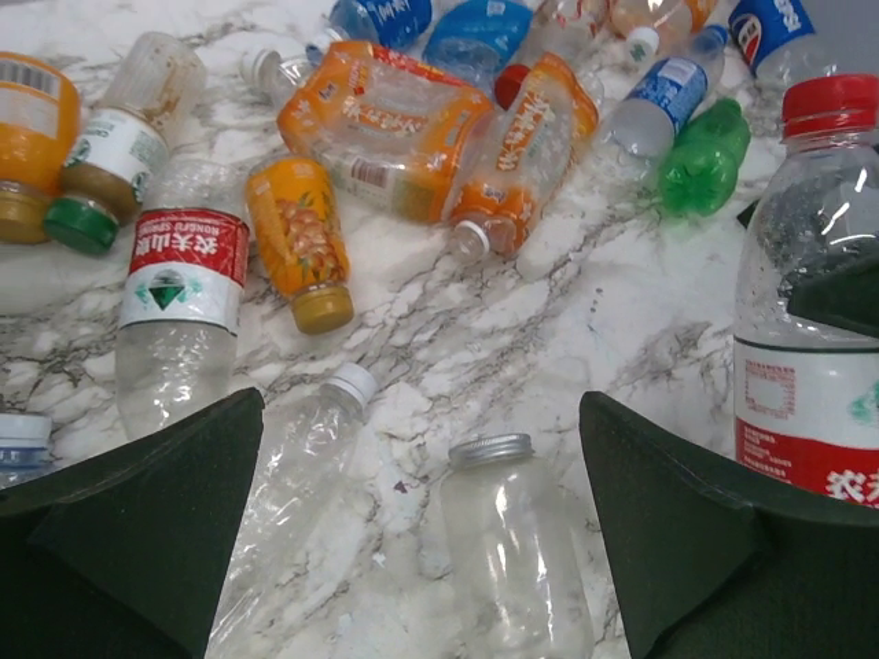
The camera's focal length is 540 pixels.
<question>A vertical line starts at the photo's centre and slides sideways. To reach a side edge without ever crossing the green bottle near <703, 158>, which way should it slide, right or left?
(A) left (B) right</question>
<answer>A</answer>
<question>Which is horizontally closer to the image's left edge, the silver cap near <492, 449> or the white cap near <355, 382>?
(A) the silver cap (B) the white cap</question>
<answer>B</answer>
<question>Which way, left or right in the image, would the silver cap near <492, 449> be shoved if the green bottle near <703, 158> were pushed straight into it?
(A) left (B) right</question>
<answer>A</answer>
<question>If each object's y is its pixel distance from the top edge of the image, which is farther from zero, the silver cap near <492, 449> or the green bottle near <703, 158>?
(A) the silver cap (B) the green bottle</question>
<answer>A</answer>
